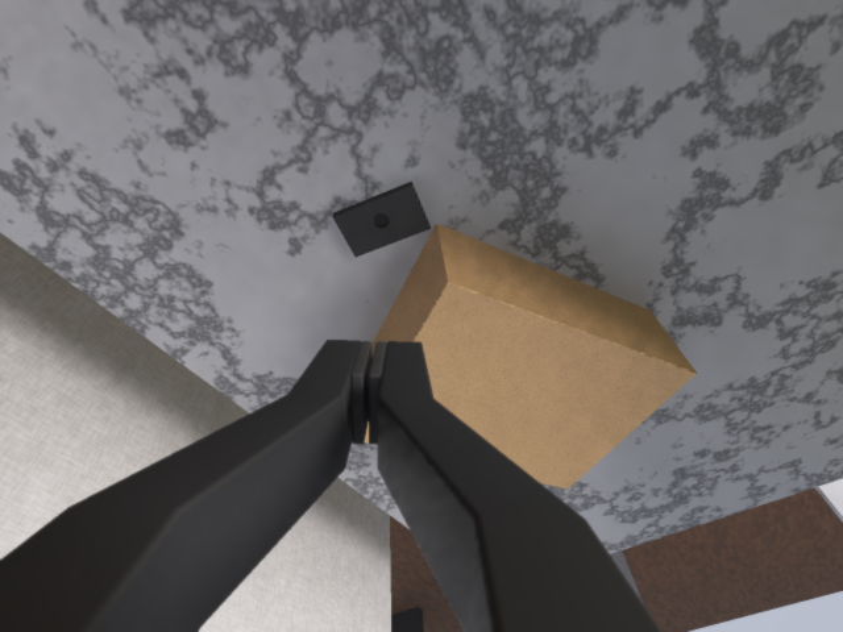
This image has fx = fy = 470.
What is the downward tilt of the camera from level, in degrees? roughly 52 degrees
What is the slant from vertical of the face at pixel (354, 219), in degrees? roughly 90 degrees
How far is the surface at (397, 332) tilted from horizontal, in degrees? roughly 90 degrees
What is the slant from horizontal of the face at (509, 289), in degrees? roughly 90 degrees
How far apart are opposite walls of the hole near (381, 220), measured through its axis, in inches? roughly 0.5 inches
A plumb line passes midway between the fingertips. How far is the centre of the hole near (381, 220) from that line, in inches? roughly 4.0 inches
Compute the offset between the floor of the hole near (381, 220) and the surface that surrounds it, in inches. roughly 0.2 inches
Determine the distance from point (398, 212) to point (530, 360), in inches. roughly 6.4 inches
